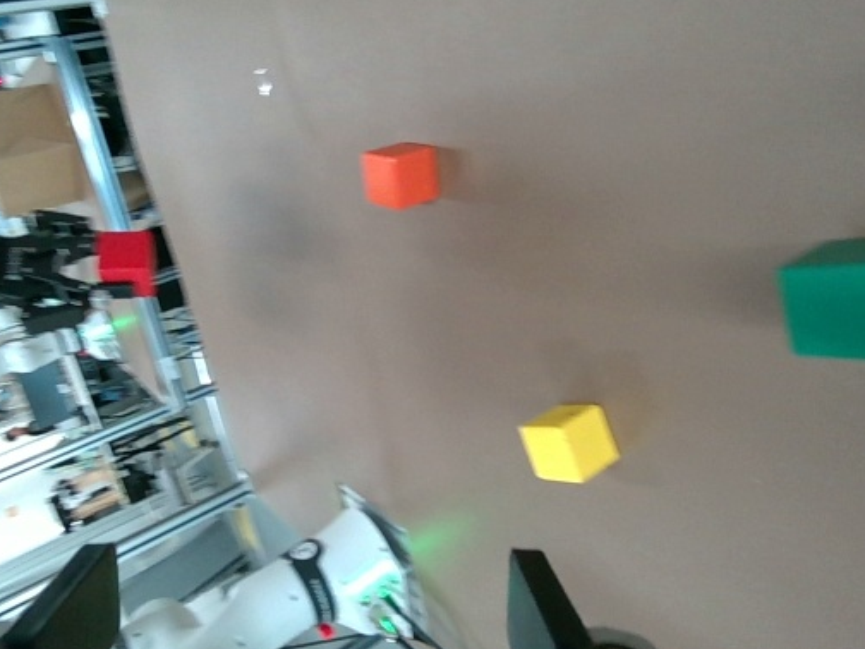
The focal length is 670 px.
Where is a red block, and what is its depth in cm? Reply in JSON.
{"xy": [136, 270], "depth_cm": 63.7}
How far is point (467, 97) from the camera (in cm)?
55.6
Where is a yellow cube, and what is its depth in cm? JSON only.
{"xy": [570, 445], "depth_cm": 53.3}
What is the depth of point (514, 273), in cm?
58.4
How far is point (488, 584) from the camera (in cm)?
81.9
